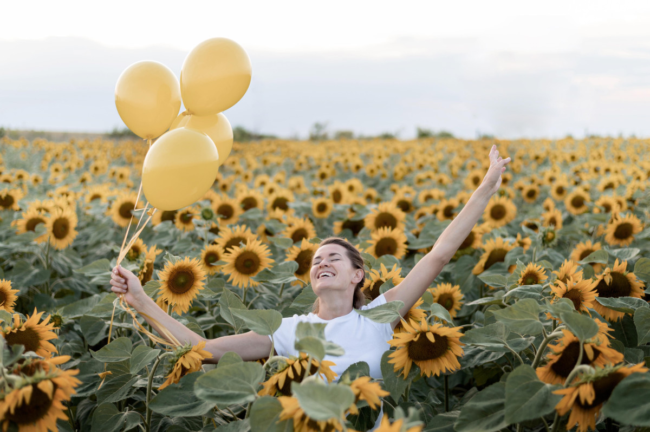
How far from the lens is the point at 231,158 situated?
352 inches

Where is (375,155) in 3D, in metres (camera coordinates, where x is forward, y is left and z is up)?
(10.18, -1.05, 1.26)

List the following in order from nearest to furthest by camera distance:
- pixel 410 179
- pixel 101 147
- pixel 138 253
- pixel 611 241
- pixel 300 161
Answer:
1. pixel 138 253
2. pixel 611 241
3. pixel 410 179
4. pixel 300 161
5. pixel 101 147

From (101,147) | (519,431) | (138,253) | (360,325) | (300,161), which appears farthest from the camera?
(101,147)

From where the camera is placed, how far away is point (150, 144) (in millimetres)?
2379

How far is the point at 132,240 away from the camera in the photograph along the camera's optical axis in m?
2.02

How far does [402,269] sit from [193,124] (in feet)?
6.01

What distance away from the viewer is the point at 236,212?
416 cm

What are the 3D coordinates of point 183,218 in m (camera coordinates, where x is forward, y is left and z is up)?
(3.80, 1.09, -0.02)

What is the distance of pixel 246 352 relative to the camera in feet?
6.64

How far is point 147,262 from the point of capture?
8.20 feet

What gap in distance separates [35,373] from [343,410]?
2.70 ft

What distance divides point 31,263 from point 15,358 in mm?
3027

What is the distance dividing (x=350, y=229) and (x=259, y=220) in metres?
0.87

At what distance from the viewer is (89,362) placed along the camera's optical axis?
222 centimetres

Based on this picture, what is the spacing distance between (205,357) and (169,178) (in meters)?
0.71

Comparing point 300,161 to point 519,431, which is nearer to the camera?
point 519,431

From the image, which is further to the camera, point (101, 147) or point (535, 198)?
point (101, 147)

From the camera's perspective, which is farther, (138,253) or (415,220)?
(415,220)

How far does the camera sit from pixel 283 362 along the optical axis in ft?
4.66

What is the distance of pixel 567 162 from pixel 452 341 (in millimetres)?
8653

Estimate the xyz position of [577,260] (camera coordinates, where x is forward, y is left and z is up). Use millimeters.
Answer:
(3080, -1586, -281)

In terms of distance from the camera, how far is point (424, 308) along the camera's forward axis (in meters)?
2.04
